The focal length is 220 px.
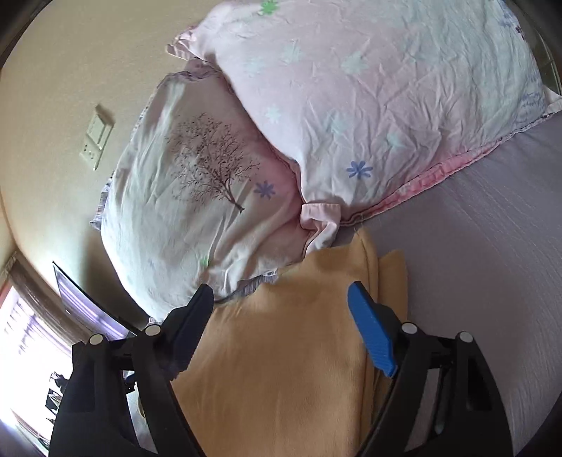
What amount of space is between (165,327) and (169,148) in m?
0.25

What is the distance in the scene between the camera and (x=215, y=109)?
9.64 inches

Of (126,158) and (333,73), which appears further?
(126,158)

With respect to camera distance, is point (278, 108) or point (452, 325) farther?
point (278, 108)

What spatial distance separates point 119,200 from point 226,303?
265 mm

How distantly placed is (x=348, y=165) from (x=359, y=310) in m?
0.15

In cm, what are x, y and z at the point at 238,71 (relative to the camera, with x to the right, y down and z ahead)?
(-5.0, -18.4, 20.2)

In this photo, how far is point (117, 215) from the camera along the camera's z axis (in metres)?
0.32

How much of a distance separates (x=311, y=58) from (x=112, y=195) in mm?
390

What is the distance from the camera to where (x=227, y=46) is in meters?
0.19

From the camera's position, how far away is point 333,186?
0.753ft

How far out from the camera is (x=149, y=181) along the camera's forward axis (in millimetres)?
269

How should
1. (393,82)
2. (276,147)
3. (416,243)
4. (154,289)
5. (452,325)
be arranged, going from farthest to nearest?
(154,289), (276,147), (416,243), (393,82), (452,325)

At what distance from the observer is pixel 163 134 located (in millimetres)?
247

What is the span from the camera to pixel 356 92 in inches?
6.02

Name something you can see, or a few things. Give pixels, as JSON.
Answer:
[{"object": "wall switch plate", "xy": [97, 135]}]

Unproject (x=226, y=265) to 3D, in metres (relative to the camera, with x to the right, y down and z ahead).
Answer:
(-0.077, 0.052, 0.301)

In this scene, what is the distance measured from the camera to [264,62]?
17.3 cm
